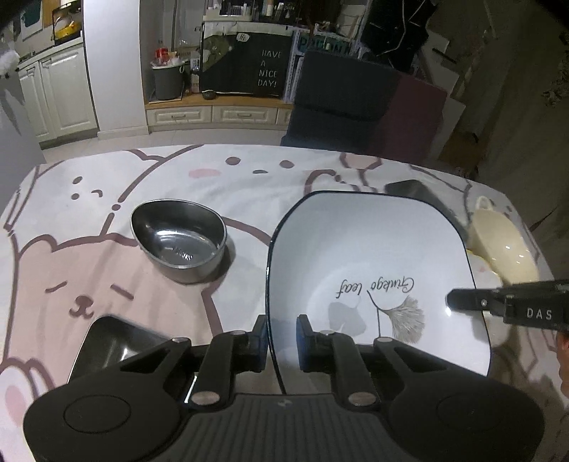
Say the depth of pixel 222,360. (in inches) 3.1 in
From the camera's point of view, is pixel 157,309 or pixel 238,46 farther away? Pixel 238,46
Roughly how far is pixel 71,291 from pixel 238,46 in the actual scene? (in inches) 72.3 in
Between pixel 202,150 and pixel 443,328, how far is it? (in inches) 16.9 in
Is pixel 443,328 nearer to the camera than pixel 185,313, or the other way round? Pixel 443,328
